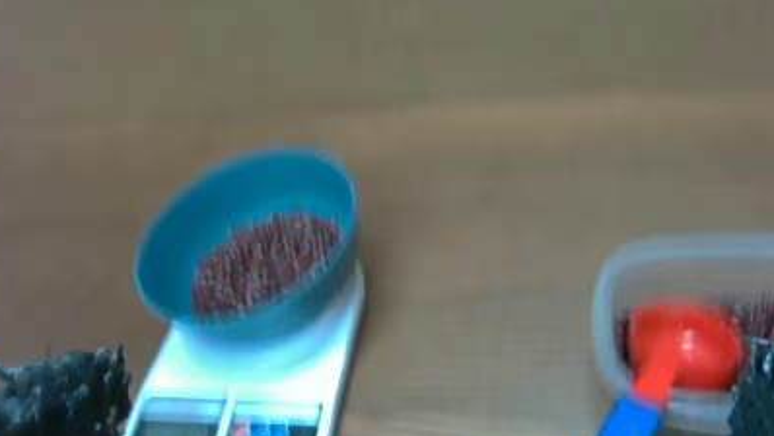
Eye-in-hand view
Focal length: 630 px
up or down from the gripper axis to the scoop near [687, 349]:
down
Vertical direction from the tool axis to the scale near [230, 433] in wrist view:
down
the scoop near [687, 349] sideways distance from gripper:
right 0.153 m
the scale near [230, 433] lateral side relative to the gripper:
left
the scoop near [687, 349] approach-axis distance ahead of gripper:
0.228 m
